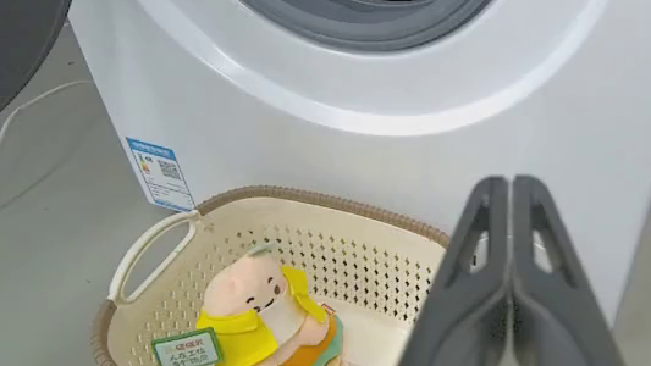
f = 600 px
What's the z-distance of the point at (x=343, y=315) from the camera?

70.6 centimetres

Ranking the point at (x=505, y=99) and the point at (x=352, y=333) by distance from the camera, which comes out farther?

the point at (x=352, y=333)

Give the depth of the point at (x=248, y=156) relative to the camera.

69.6 centimetres

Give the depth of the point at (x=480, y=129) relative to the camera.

51.0 centimetres

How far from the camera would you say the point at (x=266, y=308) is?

57.9 centimetres

